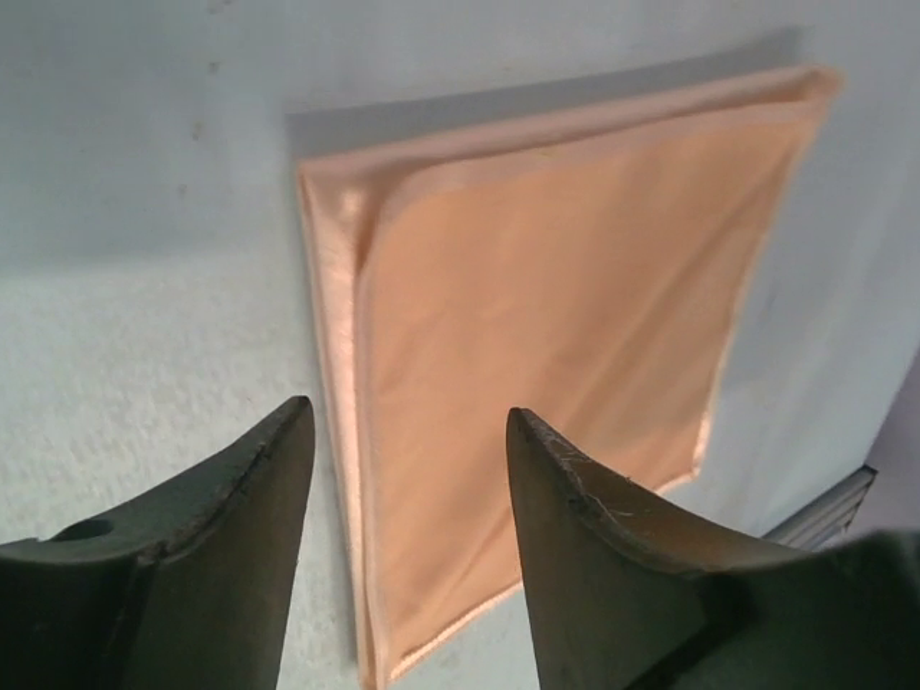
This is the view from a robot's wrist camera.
The side of the gripper that the cloth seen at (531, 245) is on is the right.
